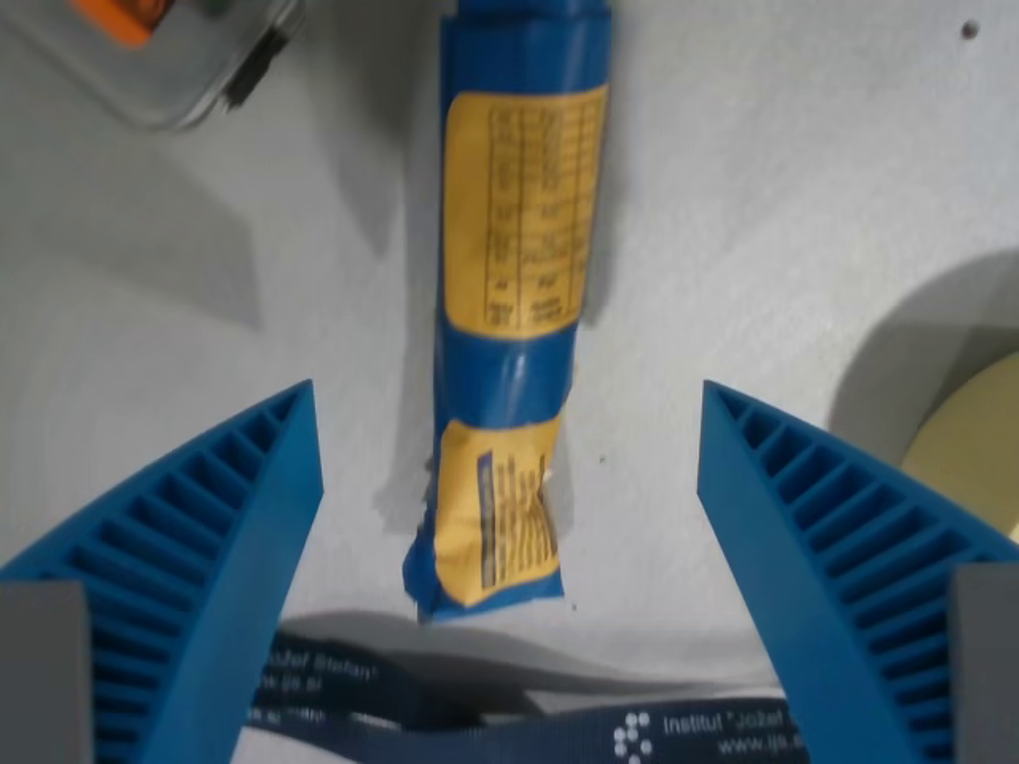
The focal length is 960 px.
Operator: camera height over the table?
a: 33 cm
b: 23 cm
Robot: b: 23 cm
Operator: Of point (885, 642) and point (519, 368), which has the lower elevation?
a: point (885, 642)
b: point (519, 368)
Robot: b: point (519, 368)
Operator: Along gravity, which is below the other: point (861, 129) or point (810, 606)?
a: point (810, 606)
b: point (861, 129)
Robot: b: point (861, 129)
